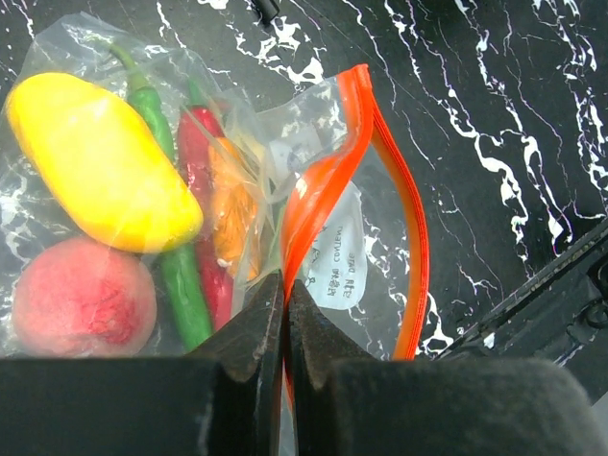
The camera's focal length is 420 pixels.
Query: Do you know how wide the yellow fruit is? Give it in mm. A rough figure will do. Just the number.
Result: 62
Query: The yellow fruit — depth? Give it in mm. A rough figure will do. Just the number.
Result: 223
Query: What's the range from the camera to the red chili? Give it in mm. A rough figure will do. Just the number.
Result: 261
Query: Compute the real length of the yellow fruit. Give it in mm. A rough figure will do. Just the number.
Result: 118
